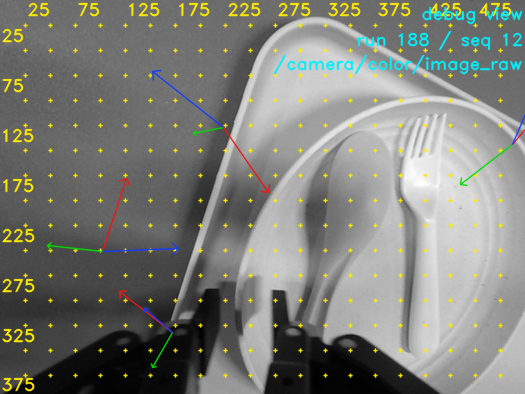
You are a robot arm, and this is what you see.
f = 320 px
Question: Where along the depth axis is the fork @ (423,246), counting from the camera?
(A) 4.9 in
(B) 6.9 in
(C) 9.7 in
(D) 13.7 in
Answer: B

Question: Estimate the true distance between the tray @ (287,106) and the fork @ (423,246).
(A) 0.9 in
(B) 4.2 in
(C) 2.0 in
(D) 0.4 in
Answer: B

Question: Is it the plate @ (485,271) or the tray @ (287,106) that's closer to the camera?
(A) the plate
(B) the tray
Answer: B

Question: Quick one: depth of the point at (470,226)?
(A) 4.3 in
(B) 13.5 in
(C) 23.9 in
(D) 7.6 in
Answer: D

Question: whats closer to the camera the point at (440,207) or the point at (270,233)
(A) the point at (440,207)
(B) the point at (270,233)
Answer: B

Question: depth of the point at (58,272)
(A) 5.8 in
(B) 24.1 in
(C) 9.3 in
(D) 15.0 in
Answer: A

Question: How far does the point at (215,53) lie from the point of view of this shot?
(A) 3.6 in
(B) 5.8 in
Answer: B

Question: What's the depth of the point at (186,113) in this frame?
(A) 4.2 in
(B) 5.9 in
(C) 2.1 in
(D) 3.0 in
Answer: B

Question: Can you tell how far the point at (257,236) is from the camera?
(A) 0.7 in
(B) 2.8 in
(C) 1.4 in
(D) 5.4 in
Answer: D

